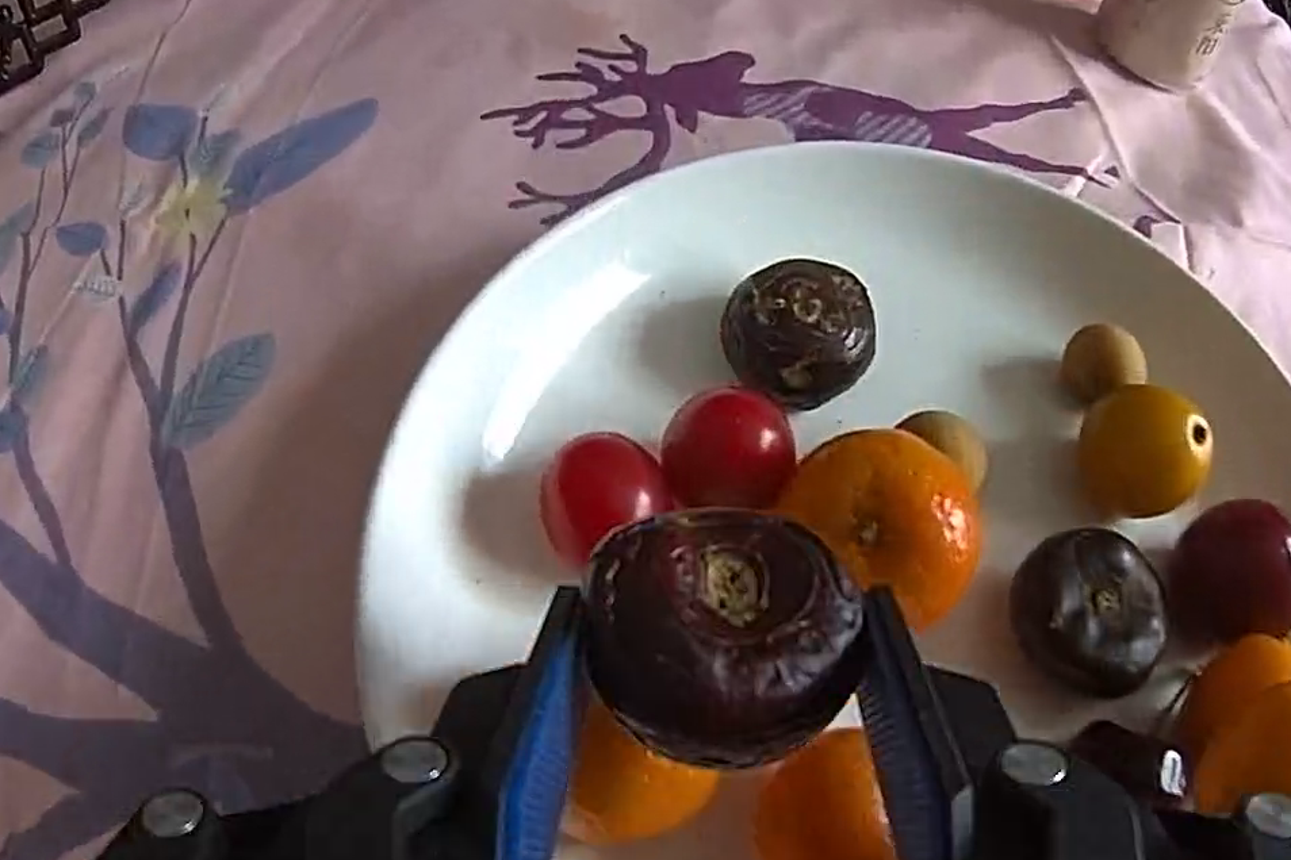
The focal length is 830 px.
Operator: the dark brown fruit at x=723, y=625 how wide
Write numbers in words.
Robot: four centimetres
